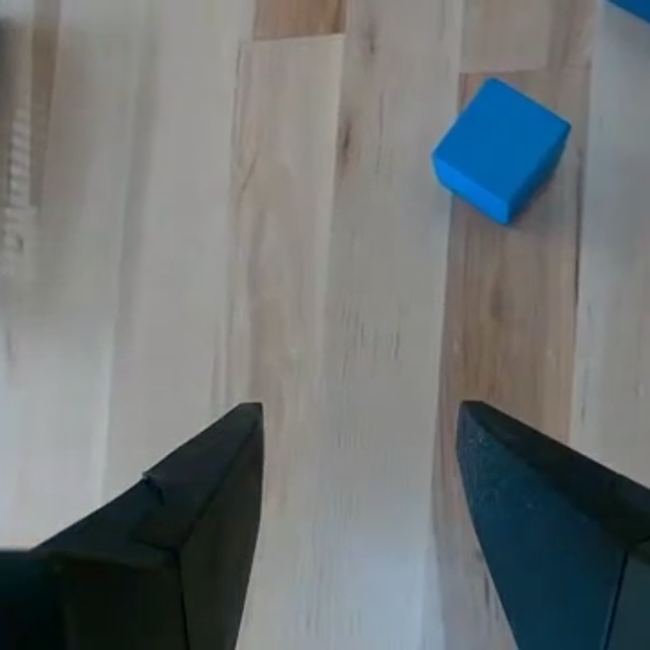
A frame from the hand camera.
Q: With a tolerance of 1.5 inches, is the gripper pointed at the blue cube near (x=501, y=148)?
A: No
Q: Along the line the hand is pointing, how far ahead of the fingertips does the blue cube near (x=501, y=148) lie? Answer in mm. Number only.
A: 87
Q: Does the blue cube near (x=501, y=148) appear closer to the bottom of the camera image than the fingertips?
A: No
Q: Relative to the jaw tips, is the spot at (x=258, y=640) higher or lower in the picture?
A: Lower
